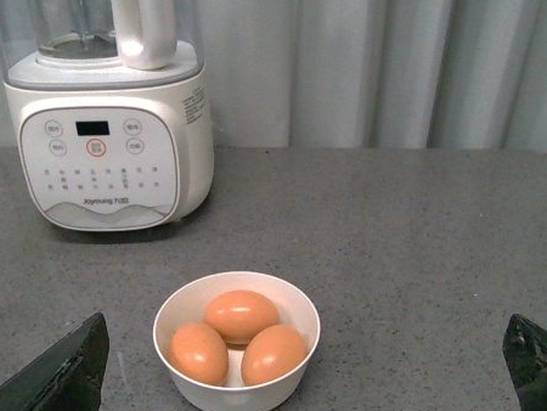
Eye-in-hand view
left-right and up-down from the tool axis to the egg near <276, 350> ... right 0.005 m and down 0.175 m
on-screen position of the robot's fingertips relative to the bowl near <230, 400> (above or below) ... above
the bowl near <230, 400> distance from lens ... 0.315 m
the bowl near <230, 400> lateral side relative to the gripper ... left
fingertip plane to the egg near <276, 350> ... 0.166 m
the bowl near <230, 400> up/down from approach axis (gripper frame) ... down 0.191 m
